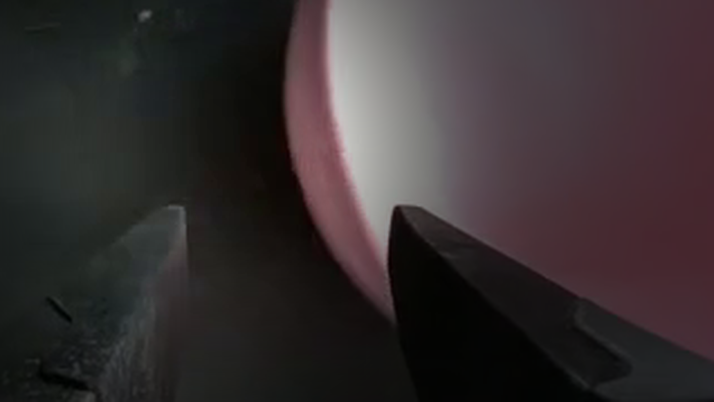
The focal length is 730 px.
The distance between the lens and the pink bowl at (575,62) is 22.4 centimetres.
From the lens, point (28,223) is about 17.7 centimetres away.
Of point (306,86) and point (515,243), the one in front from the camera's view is point (306,86).
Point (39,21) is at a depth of 17.9 centimetres.
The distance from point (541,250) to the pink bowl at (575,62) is 5.6 centimetres.
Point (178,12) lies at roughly 19.8 centimetres from the camera.
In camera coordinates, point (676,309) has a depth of 19.7 centimetres.
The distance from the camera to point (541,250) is 21.9 centimetres.
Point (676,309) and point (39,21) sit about 17.7 centimetres from each other.
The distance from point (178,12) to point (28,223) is 7.1 centimetres.
